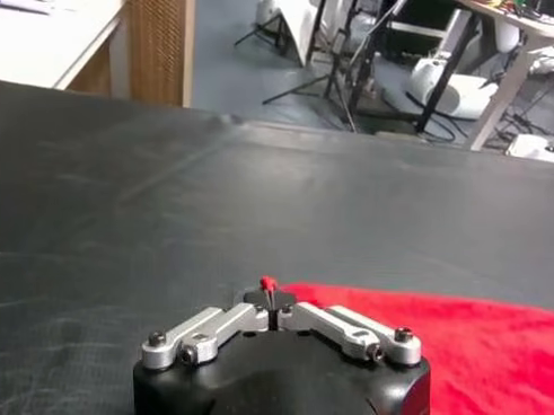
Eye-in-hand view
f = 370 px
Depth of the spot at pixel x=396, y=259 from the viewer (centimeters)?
Approx. 27.2 cm.

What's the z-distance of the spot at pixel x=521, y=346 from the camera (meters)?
Approx. 0.232 m.

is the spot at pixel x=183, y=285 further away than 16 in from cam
No.

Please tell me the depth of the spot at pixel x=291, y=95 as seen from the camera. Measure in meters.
Approx. 2.399 m.

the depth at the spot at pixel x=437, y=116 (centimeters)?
Approx. 257.4 cm.

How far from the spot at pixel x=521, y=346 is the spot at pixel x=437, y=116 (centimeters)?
Approx. 261.6 cm.

